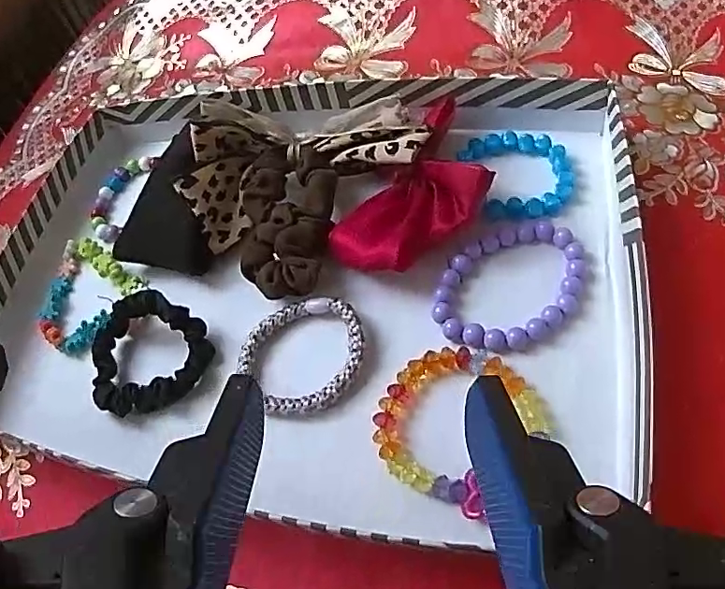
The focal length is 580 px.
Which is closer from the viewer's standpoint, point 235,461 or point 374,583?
point 235,461

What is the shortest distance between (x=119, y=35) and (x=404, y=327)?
40.2cm

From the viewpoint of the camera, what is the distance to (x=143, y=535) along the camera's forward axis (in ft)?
0.24

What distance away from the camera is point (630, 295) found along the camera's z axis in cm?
21.5

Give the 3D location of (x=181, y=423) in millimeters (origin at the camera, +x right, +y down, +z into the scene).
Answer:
(-82, 60, 251)

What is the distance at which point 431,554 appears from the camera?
0.20 m

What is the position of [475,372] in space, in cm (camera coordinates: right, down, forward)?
(4.6, 3.2, 23.3)

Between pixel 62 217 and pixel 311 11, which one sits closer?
pixel 62 217

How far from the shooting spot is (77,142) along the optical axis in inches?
13.30

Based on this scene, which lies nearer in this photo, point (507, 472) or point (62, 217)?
point (507, 472)

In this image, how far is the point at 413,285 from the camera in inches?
10.43

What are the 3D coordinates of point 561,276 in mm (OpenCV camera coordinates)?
(90, -7, 250)

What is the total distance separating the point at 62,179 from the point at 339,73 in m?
0.20

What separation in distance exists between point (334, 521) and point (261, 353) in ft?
0.28

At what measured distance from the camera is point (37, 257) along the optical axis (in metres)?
0.31

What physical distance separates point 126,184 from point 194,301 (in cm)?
12.0

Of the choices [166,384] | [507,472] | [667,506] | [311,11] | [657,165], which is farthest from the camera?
[311,11]

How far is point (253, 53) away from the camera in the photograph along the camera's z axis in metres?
0.40

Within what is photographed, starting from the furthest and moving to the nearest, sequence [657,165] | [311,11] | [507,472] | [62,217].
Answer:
[311,11]
[62,217]
[657,165]
[507,472]

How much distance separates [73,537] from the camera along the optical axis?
0.229 feet

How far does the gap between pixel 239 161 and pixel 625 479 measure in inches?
9.57

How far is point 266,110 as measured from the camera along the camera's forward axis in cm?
32.9

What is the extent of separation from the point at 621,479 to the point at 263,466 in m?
0.14
